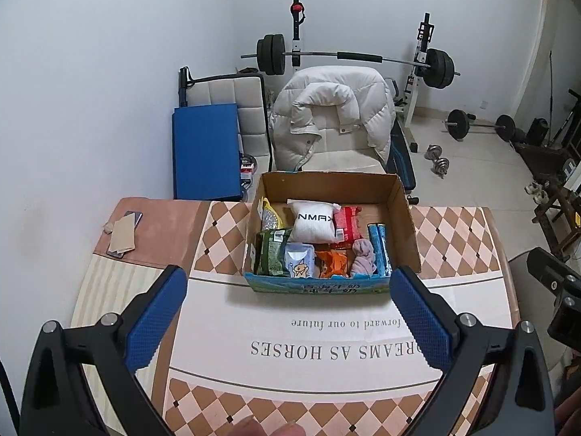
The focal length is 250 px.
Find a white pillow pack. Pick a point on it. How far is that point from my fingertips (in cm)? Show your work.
Where the fingertips would meet: at (287, 261), depth ≈ 13.1 cm
White pillow pack: at (314, 222), depth ≈ 52.0 cm
Ahead = object depth - fingertip depth = 52.0 - 13.1 = 38.9 cm
Right of the fingertips ≈ 5.5 cm
Down from the fingertips ≈ 1.8 cm
Distance = sqrt(ahead^2 + right^2 + down^2) = sqrt(38.9^2 + 5.5^2 + 1.8^2) = 39.3 cm
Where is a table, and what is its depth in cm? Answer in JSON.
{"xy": [326, 340], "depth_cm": 41.8}
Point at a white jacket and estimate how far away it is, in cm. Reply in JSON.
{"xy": [348, 112], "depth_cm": 101.6}
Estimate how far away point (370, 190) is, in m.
0.572
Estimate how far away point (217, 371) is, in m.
0.379
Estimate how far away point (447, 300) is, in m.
0.439
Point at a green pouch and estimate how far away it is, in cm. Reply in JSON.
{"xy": [271, 251], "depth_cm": 46.1}
